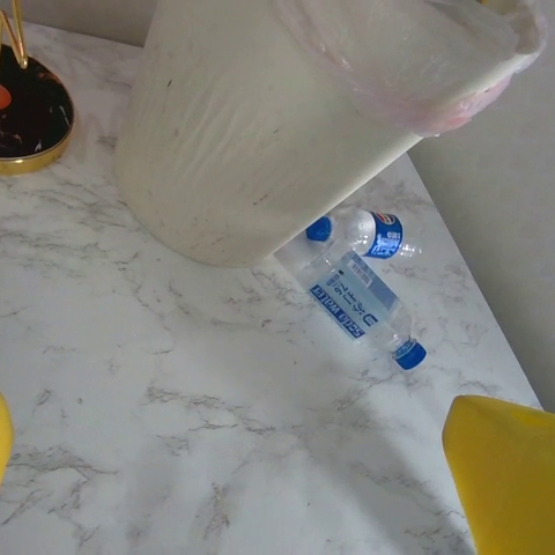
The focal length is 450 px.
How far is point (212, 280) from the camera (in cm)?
46.2
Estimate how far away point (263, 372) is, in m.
0.437
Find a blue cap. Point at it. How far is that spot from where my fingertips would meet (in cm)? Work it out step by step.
Where the fingertips would meet: pixel (227, 416), depth ≈ 9.5 cm
Blue cap: pixel (411, 355), depth ≈ 49.0 cm
Forward = object depth - fingertip depth = 49.0 - 9.5 = 39.5 cm
Right of the fingertips ≈ 20.3 cm
Down from the fingertips ≈ 5.7 cm
Total distance = √(forward² + right² + down²) = √(39.5² + 20.3² + 5.7²) = 44.8 cm
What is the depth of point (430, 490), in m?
0.464
